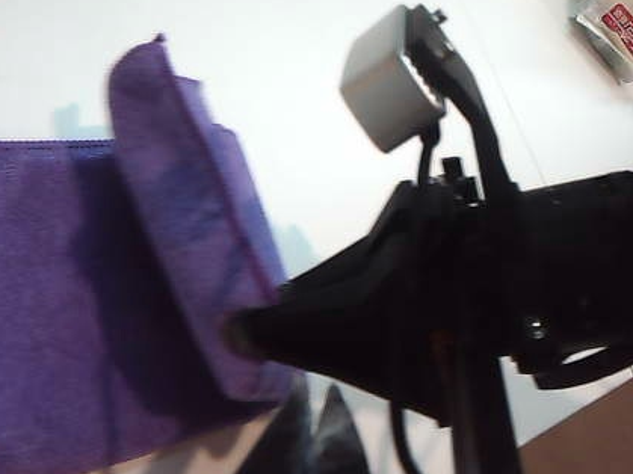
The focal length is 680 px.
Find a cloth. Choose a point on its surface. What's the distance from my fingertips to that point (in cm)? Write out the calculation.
Where the fingertips would meet: at (314, 412), depth ≈ 9.5 cm
Cloth: at (85, 366), depth ≈ 28.9 cm
Forward = object depth − fingertip depth = 28.9 − 9.5 = 19.4 cm
Right of the fingertips ≈ -11.5 cm
Down from the fingertips ≈ 5.8 cm
Total distance = √(forward² + right² + down²) = √(19.4² + (-11.5)² + 5.8²) = 23.3 cm
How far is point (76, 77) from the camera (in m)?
0.363
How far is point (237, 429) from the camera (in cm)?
33.1
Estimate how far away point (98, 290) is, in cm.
30.8
